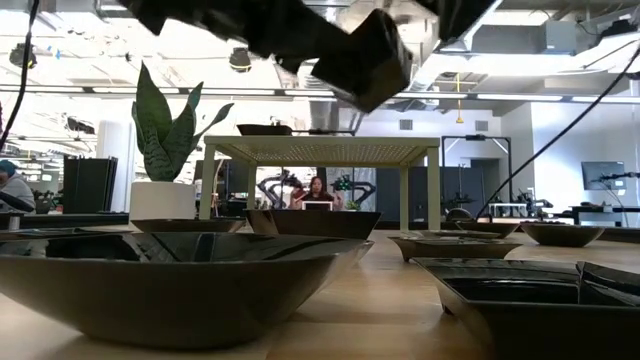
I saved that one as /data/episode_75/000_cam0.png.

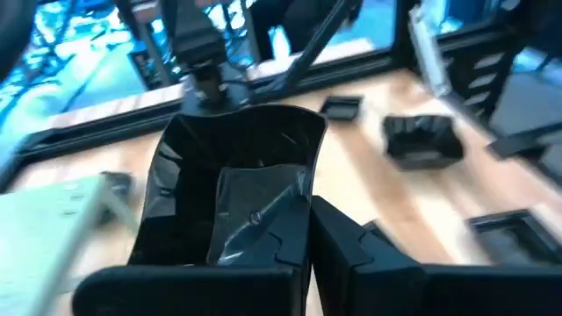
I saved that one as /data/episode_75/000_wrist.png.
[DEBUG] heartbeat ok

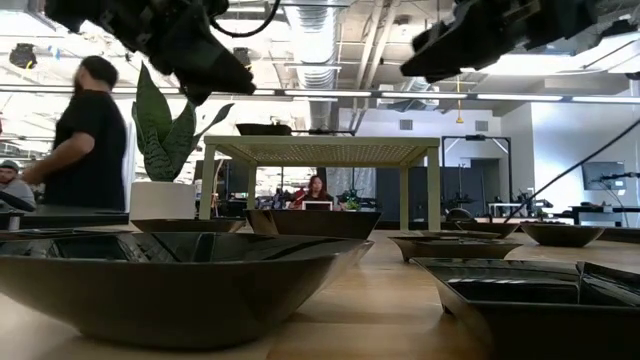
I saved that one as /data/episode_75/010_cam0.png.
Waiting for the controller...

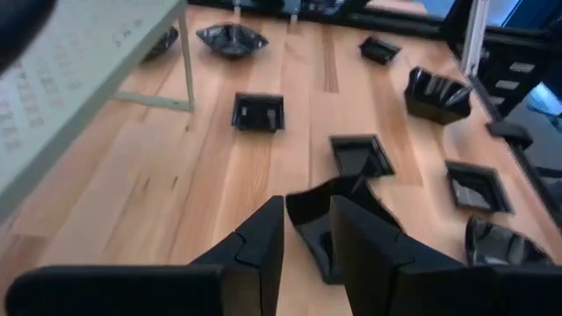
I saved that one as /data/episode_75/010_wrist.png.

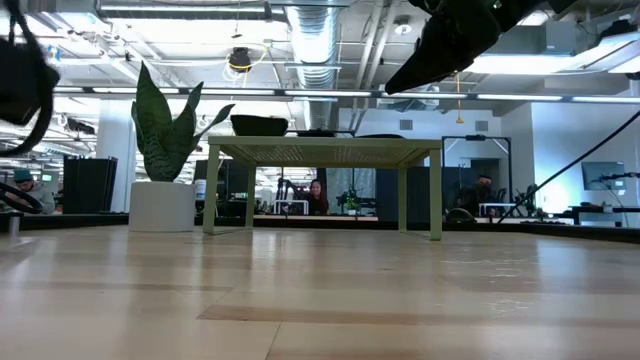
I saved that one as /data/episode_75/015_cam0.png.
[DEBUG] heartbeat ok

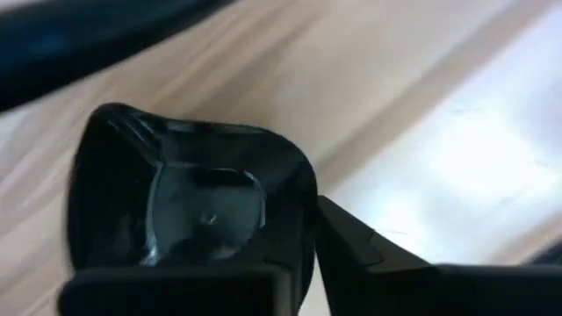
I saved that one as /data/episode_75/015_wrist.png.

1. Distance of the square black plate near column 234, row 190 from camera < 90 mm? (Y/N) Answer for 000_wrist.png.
N
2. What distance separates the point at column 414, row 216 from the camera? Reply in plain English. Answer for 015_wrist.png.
Looks like 147 mm.
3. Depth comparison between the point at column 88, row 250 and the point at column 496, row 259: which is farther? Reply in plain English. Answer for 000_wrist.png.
The point at column 88, row 250 is deeper.
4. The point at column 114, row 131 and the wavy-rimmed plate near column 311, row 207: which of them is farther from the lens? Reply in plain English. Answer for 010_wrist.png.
The point at column 114, row 131, it's more distant.
